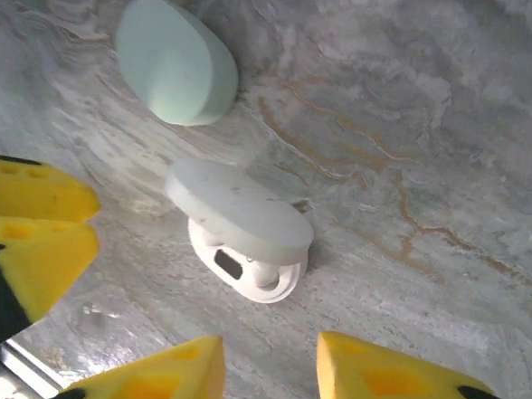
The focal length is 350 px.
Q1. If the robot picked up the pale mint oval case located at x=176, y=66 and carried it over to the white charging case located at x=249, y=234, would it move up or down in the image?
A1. down

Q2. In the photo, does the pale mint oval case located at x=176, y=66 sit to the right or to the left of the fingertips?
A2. left

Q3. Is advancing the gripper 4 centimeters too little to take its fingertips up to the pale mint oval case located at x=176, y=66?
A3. yes

